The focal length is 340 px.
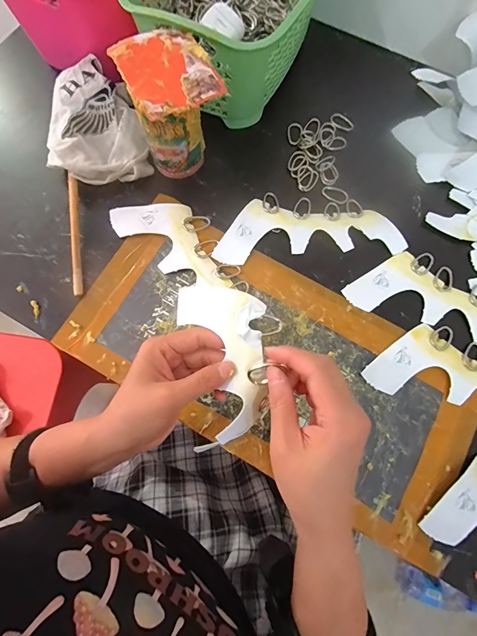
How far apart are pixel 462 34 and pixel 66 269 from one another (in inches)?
22.48

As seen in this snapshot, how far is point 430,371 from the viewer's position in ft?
1.19

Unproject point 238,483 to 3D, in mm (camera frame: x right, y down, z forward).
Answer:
(0, 222, 451)

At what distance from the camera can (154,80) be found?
31.5 centimetres

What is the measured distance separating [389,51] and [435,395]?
497mm

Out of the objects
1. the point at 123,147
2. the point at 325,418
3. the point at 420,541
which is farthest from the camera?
the point at 123,147

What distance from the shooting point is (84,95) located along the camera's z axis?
40.6 centimetres

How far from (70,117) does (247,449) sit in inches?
17.15

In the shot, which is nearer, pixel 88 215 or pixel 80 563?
pixel 80 563

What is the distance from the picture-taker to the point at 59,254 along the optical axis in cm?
40.2

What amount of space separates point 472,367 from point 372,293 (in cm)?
13.1

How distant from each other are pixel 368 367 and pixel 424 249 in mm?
167

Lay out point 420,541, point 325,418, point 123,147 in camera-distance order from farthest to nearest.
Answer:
1. point 123,147
2. point 420,541
3. point 325,418

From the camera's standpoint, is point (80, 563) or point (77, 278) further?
point (77, 278)

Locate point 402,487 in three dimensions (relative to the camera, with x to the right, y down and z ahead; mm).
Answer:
(162, 168, 333)

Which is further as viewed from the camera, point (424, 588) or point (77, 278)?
point (424, 588)

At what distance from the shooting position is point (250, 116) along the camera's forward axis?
17.39 inches

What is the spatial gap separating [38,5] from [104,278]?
31.5cm

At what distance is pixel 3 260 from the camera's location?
39.7cm

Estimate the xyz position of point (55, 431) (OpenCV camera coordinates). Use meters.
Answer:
(-0.161, 0.100, 0.295)

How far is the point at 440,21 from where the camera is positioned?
0.45 metres

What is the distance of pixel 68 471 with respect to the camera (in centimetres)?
28.4

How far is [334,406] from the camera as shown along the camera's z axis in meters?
0.22
